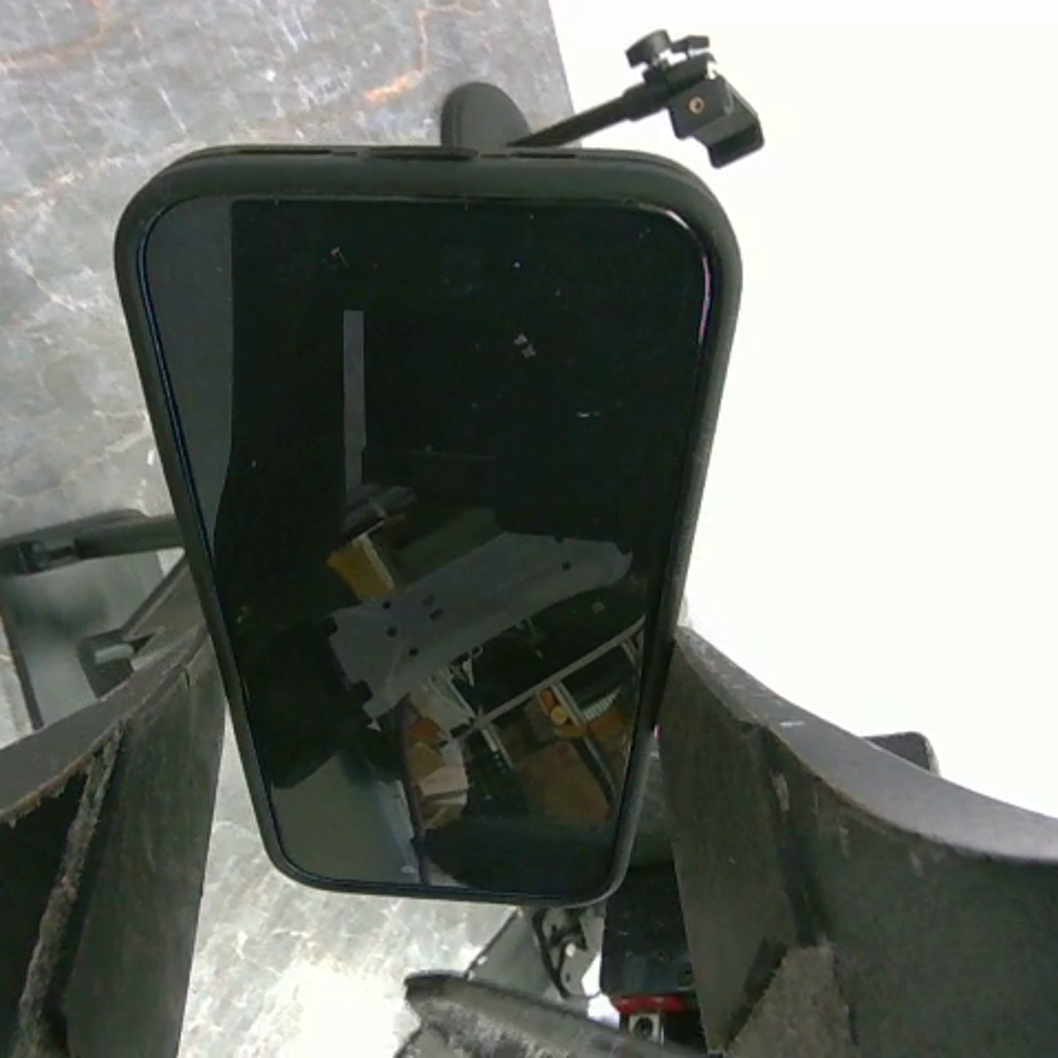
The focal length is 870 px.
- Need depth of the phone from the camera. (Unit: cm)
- 10.4cm
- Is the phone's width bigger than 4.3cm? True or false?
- true
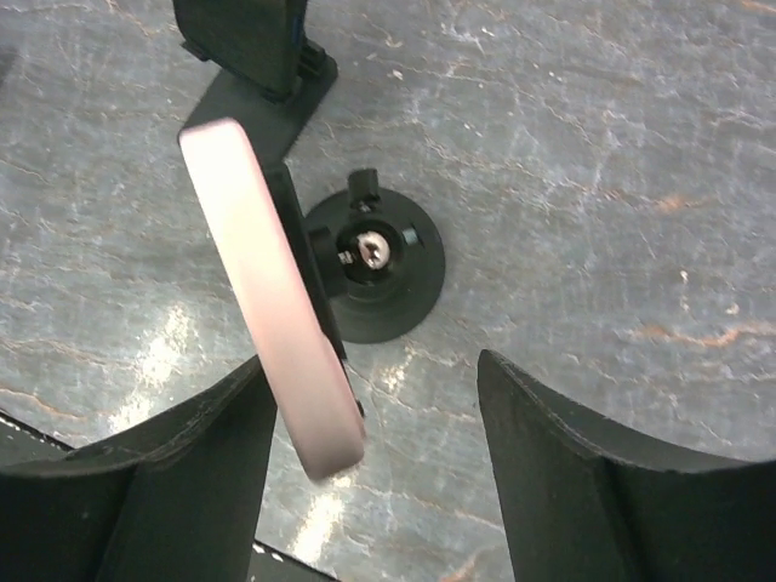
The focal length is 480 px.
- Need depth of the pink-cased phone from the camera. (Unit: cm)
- 10.2cm
